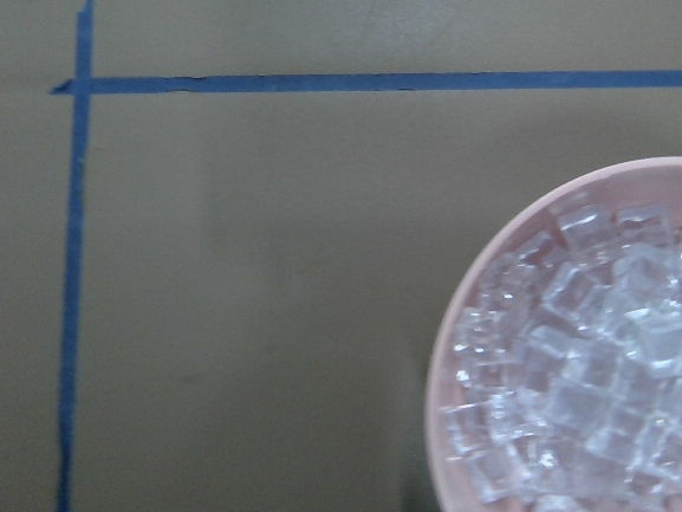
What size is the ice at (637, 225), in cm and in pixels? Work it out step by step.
True size ≈ 2.5 cm
Endpoints: (618, 225), (669, 225)
Size in pixels = 669 - 618 = 51 px
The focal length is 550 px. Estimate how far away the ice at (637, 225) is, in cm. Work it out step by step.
Distance = focal length × true size / size in pixels = 550 × 2.5 / 51 = 27.0 cm
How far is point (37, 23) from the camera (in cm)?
32.6
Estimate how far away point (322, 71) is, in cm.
32.4
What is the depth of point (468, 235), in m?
0.32
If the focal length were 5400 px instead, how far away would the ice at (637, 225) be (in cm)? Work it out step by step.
Distance = focal length × true size / size in pixels = 5400 × 2.5 / 51 = 264.7 cm
